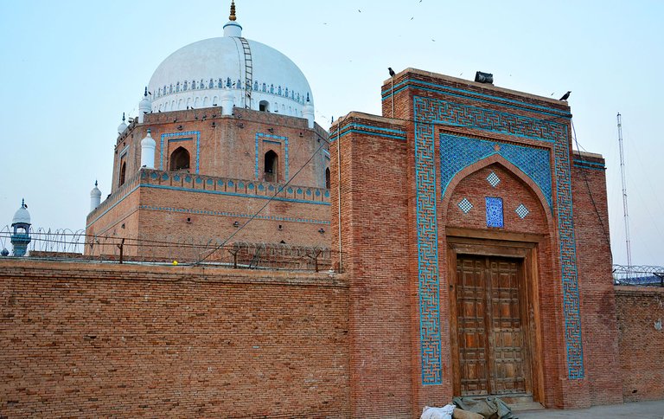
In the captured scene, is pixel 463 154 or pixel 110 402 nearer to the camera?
pixel 110 402

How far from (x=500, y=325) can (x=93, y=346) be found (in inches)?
271

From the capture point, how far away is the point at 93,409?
8.42m

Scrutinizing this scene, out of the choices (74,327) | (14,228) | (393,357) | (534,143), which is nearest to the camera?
(74,327)

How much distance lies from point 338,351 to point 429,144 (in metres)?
3.75

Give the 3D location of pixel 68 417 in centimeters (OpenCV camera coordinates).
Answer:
(-322, 254, 826)

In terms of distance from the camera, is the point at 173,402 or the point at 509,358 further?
the point at 509,358

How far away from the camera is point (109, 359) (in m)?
8.61

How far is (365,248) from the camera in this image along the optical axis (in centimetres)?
1056

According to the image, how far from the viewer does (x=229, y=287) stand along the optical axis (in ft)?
31.4

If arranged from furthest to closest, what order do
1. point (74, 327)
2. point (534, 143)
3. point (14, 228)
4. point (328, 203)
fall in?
point (328, 203), point (14, 228), point (534, 143), point (74, 327)

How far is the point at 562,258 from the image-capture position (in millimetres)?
12281

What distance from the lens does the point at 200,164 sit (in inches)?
908

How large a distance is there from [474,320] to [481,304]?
0.35 metres

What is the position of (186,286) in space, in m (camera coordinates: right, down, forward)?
(-2.00, 1.05, 9.28)

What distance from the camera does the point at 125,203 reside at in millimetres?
21156

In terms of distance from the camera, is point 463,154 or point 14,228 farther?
point 14,228

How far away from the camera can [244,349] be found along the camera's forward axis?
9.51 m

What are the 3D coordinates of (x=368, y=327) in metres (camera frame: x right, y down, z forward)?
(0.56, 1.81, 10.38)

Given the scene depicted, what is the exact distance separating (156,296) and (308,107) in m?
16.9

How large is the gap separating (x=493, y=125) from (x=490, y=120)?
0.30 ft

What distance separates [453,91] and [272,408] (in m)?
6.11

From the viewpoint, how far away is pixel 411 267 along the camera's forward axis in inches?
426
